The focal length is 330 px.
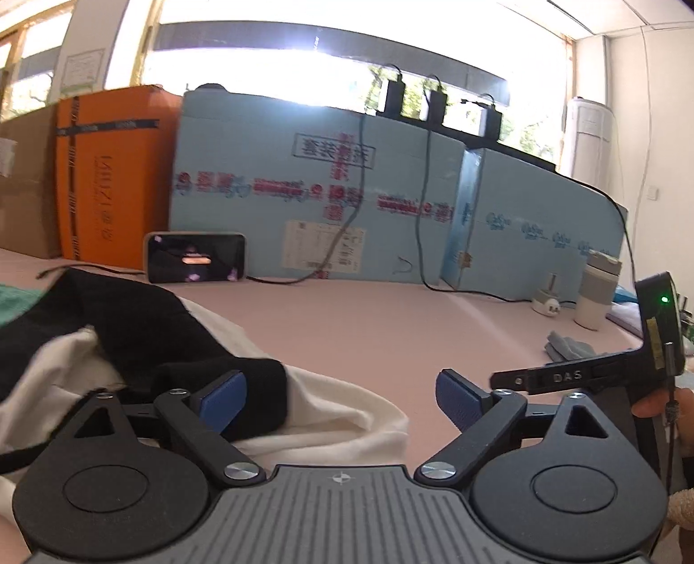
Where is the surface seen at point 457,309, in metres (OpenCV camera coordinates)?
(0.178, 0.044, 0.521)

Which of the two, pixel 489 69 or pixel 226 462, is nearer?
pixel 226 462

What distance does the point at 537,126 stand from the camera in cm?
286.5

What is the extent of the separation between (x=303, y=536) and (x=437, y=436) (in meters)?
0.215

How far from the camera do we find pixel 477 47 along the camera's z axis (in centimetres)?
259.3

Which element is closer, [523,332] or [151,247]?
[151,247]

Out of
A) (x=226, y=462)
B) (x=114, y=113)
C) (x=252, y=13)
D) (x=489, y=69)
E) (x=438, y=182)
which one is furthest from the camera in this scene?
(x=489, y=69)

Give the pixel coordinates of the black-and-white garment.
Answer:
(103, 353)

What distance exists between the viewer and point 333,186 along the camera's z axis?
0.501 metres

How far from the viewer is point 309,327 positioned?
376 mm

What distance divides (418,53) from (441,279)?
3424 mm

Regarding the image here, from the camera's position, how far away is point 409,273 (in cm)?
59.5

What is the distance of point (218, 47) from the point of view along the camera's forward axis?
2347 mm

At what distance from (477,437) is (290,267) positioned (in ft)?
1.537

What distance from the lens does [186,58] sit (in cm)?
226.1

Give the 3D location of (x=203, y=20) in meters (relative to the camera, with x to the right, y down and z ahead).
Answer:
(-1.271, -2.386, 2.121)

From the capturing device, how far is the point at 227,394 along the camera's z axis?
0.118m

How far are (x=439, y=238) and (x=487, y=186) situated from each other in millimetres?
139
